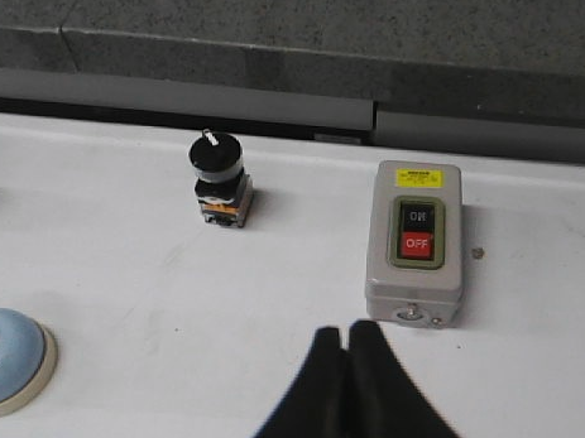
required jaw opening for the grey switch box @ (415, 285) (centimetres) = 5.7
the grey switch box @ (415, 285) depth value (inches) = 14.5
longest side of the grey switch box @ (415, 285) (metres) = 0.108
